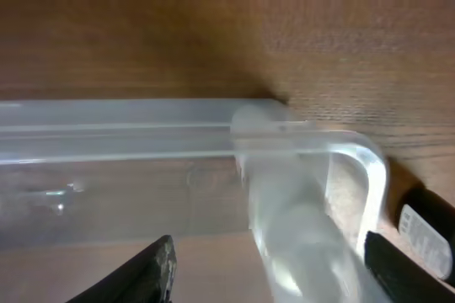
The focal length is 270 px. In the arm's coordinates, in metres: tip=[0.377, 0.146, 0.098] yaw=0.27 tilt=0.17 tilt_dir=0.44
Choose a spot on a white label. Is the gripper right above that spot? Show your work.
White label: at (443, 240)
Spot straight below the gripper: (235, 140)
Offset right in the picture ~ 0.141 m
Offset up in the picture ~ -0.063 m
Picture right, in the arm's axes = (cos(yaw), sin(yaw)) = (cos(0.27), sin(0.27)) = (0.964, 0.267)
Picture up, in the arm's axes = (-sin(yaw), cos(yaw)) = (-0.267, 0.964)
Move = offset right * picture right + offset up * picture up = 0.141 * (0.964, 0.267) + (-0.063) * (-0.267, 0.964) = (0.153, -0.023) m
New position = tip + move = (0.377, 0.146) + (0.153, -0.023) = (0.530, 0.123) m
Length of the move = sqrt(0.153**2 + (-0.023)**2) = 0.155 m
Lined up (within 0.02 m)? 0.155 >= 0.02, so no
